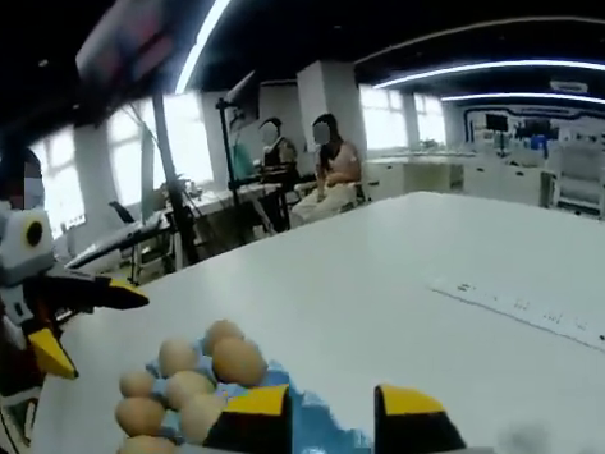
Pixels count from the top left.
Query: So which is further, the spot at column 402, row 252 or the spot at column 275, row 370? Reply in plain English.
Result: Looks like the spot at column 402, row 252.
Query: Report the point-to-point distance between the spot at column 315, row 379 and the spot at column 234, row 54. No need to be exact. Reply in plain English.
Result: Around 422 cm, point to point.
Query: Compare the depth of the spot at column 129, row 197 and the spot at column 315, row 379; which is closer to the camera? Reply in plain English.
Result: Should be the spot at column 315, row 379.
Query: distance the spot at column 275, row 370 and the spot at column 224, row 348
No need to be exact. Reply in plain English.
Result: Estimated: 5 cm.
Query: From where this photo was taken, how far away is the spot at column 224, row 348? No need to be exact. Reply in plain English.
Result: The depth is 19 cm.
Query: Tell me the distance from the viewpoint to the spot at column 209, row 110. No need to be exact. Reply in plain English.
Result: The depth is 411 cm.
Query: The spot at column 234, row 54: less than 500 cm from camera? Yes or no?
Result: yes
